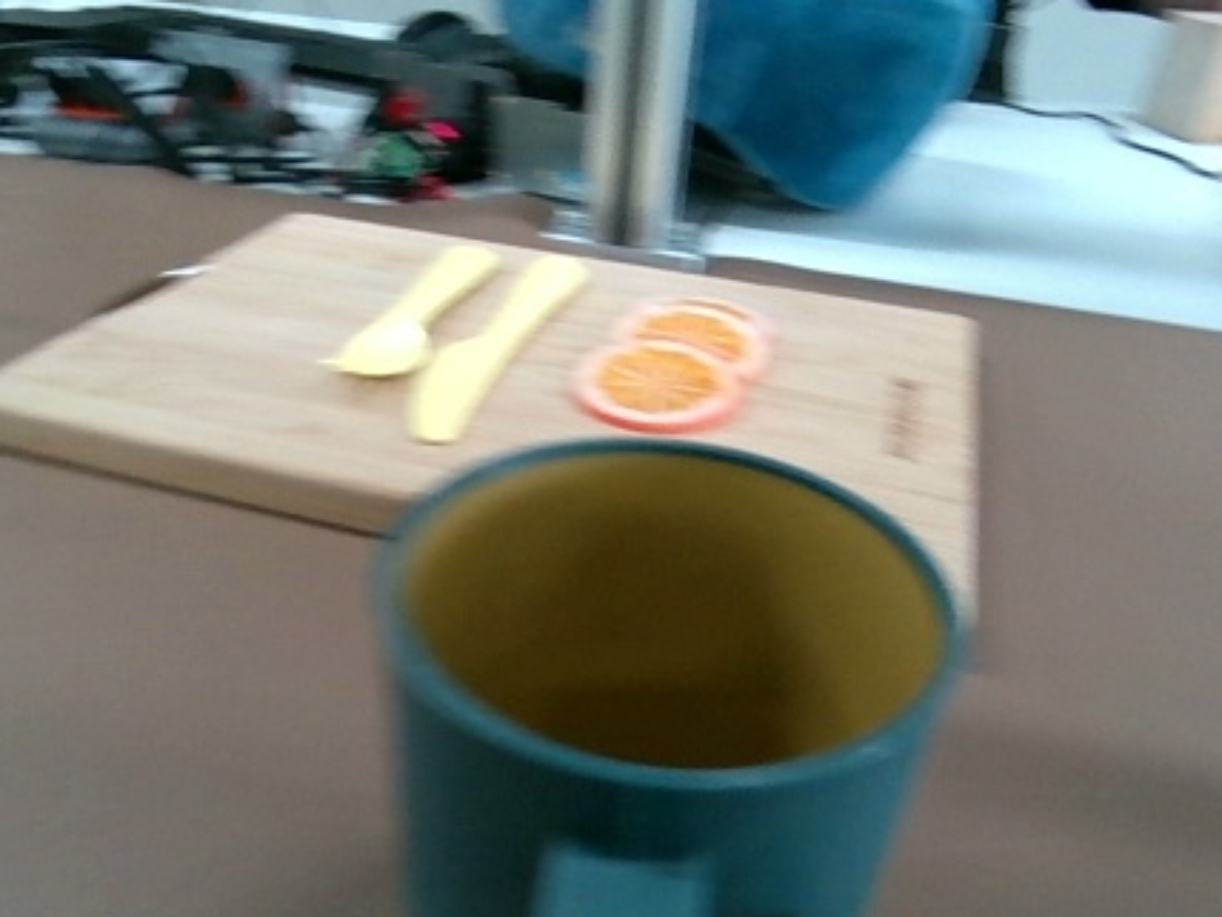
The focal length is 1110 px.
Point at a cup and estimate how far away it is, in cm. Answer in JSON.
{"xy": [669, 652], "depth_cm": 20.0}
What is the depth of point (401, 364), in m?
0.394
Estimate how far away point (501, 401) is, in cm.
38.3
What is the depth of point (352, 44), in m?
0.931
